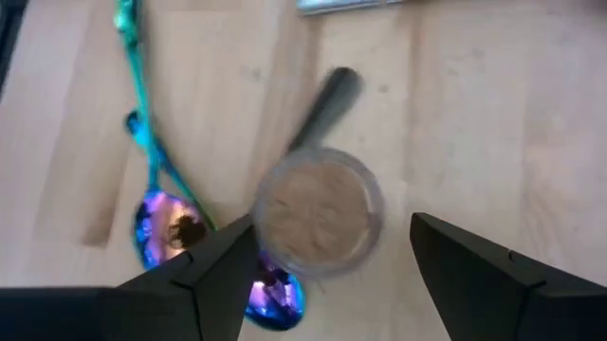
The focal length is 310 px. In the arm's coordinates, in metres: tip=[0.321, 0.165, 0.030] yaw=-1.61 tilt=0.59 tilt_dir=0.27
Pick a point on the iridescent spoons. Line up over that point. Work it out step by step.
Iridescent spoons: pixel (162, 203)
Going straight down, the gripper lands at: (334, 224)
Error right in the picture ≈ -0.077 m
Error up in the picture ≈ 0.010 m
Picture right, in the arm's axes = (cos(yaw), sin(yaw)) = (cos(-1.61), sin(-1.61)) = (-0.039, -0.999)
Picture up, in the arm's axes = (-sin(yaw), cos(yaw)) = (0.999, -0.039)
Move = error right × picture right + error up × picture up = -0.077 × (-0.039, -0.999) + 0.010 × (0.999, -0.039) = (0.013, 0.077) m
Target = tip + move = (0.321, 0.165) + (0.013, 0.077) = (0.334, 0.242) m
Distance to move = √(0.013² + 0.077²) = 0.078 m
Lined up before moving (within 0.02 m)? 0.078 ≥ 0.02, so no
